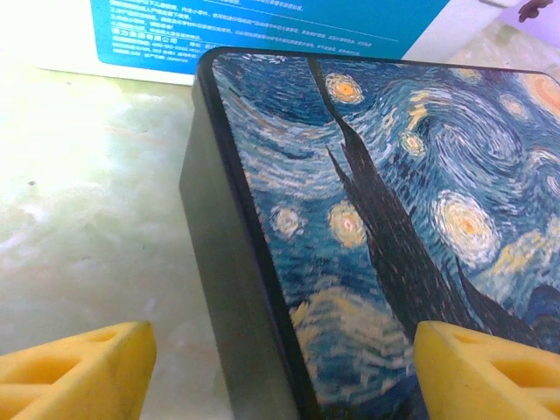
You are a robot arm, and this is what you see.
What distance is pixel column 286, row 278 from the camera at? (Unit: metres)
0.096 m
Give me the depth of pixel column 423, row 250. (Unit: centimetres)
11.8 cm
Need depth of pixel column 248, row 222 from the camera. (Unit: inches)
3.9 in
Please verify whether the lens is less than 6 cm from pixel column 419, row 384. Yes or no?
No
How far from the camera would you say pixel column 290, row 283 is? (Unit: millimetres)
96 mm
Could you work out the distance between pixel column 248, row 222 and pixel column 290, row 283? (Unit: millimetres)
21 mm
